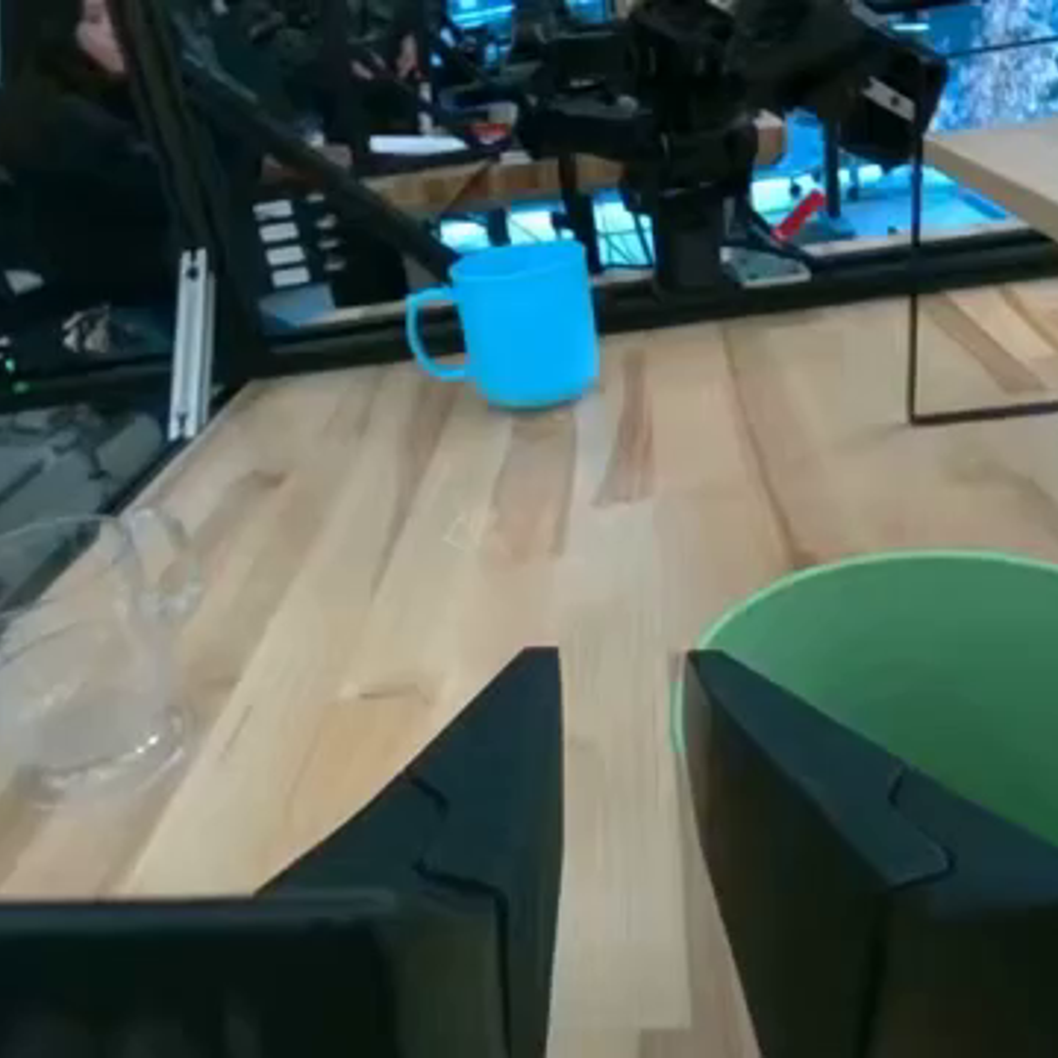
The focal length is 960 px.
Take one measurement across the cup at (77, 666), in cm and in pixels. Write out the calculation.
Real size: about 10.1 cm
Edge pixels: (31, 528), (117, 787)
Apparent size = sqrt((117 - 31)^2 + (787 - 528)^2) = 273 px
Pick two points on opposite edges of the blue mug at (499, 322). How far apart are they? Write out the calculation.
Real size: about 10.1 cm
Edge pixels: (490, 251), (511, 406)
Apparent size = sqrt((511 - 490)^2 + (406 - 251)^2) = 156 px
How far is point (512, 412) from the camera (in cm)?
62.2
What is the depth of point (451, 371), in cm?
68.5
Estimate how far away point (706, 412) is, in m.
0.572
